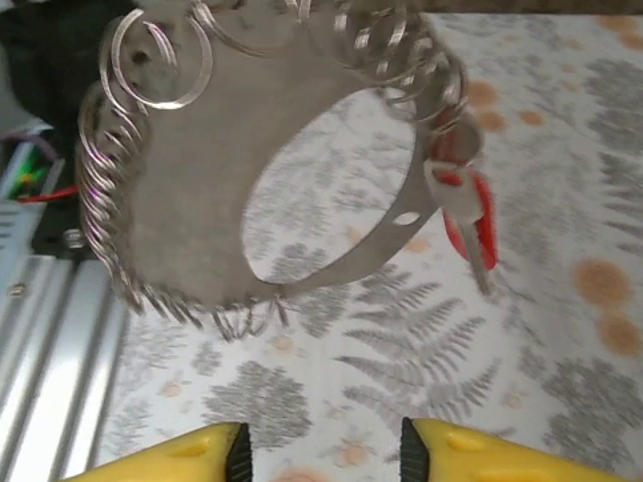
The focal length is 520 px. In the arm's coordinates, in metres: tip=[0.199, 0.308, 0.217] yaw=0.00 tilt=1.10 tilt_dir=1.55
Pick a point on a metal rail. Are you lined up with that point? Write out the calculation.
Metal rail: pixel (11, 328)
Where the gripper would land if lowered vertically: below the picture
Offset right in the picture ≈ -0.196 m
Offset up in the picture ≈ 0.138 m
Picture right, in the arm's axes = (cos(yaw), sin(yaw)) = (cos(0.00), sin(0.00)) = (1.000, 0.000)
Picture up, in the arm's axes = (-sin(yaw), cos(yaw)) = (0.000, 1.000)
Move = offset right × picture right + offset up × picture up = -0.196 × (1.000, 0.000) + 0.138 × (0.000, 1.000) = (-0.196, 0.138) m
New position = tip + move = (0.199, 0.308) + (-0.196, 0.138) = (0.003, 0.446) m
Distance to move = √((-0.196)² + 0.138²) = 0.240 m
Lined up (within 0.02 m)? 0.240 ≥ 0.02, so no
